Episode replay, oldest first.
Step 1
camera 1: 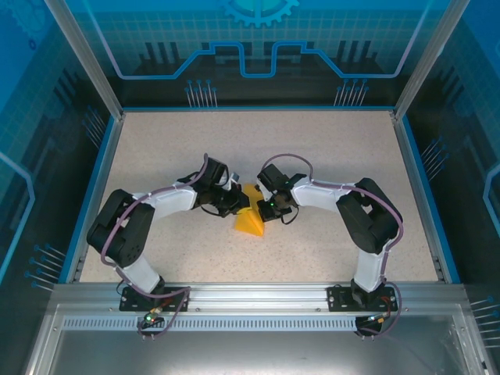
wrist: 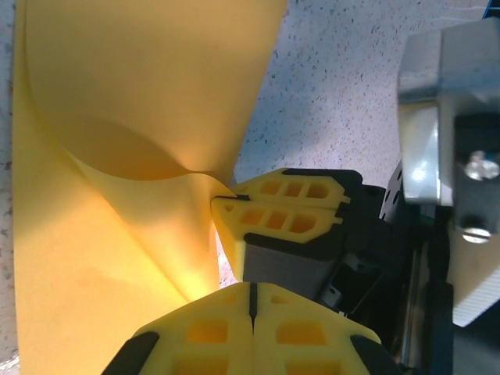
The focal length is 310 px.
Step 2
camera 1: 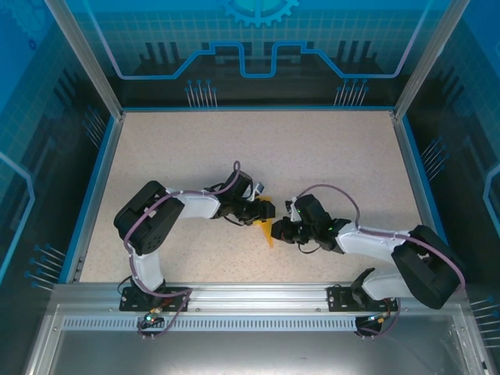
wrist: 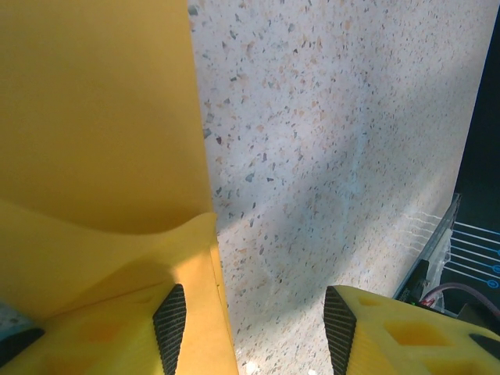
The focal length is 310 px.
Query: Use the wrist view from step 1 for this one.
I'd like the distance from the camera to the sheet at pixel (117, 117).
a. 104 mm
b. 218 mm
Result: a
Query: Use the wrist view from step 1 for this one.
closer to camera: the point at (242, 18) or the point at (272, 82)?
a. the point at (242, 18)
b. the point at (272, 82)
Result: a
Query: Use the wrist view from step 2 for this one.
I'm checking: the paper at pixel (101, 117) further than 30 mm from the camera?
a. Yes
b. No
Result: a
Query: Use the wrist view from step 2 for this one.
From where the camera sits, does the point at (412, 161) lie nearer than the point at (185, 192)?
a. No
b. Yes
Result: a
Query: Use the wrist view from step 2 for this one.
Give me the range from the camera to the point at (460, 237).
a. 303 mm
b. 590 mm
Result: b
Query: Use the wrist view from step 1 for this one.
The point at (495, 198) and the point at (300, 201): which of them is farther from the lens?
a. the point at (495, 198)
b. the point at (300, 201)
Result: b
